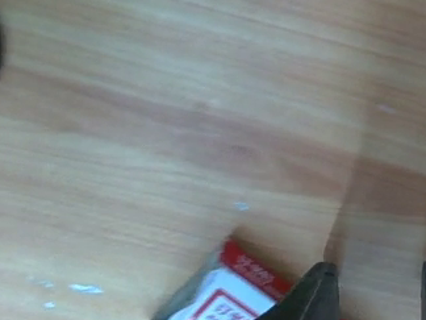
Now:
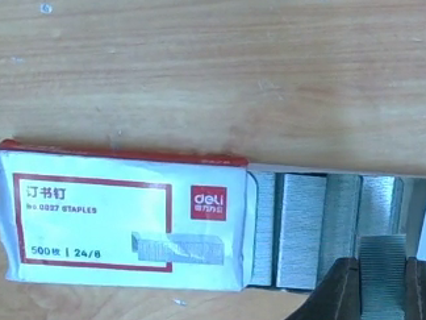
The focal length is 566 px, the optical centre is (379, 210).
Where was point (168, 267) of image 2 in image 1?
out of view
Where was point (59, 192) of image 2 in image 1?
out of view
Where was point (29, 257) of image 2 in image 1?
out of view
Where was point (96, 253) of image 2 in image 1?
out of view
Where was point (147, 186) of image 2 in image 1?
out of view
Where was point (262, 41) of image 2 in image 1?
out of view
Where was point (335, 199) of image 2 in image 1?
out of view
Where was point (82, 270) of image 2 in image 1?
out of view
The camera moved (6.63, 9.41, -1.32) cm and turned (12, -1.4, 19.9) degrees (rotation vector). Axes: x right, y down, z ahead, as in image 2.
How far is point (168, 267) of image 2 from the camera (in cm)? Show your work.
Same point in image 1: out of view, so can't triangulate
Depth by eye ≈ 16.4 cm
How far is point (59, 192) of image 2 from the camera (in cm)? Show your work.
Same point in image 1: out of view, so can't triangulate
Depth by eye ≈ 15.5 cm
